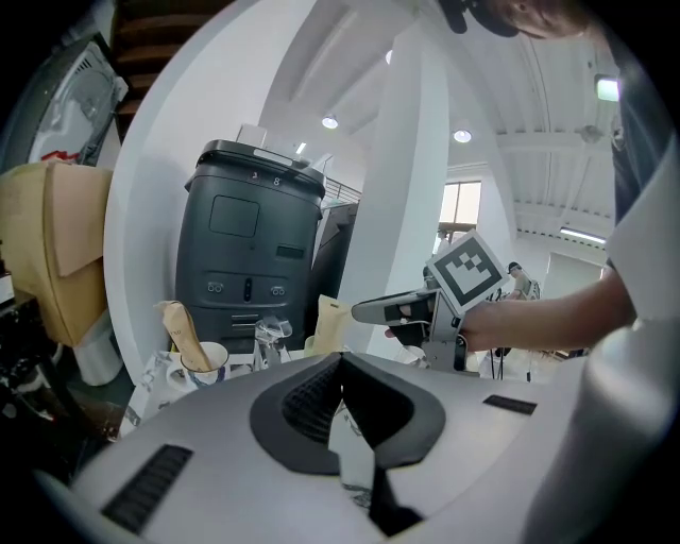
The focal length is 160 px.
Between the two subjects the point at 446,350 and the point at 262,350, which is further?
the point at 262,350

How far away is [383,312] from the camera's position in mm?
197

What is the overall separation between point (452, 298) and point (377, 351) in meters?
0.441

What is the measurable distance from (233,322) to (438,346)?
0.641 m

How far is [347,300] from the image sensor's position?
60.6cm

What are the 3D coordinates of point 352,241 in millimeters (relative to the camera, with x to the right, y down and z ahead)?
(52, -125, 627)

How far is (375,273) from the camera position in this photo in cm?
49.1

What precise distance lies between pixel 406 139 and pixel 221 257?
0.720 meters

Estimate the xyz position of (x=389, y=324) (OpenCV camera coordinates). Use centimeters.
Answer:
(6.4, 6.6, 19.4)

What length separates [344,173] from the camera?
5176mm

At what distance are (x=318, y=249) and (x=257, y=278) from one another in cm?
58.0

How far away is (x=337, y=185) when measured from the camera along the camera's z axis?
17.925ft

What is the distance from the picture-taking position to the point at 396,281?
458 mm

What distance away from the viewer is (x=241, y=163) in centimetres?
41.7

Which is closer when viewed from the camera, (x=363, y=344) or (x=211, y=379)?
(x=211, y=379)

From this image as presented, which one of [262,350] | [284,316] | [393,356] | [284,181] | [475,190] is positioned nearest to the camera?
[262,350]

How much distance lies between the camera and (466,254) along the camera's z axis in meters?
0.135
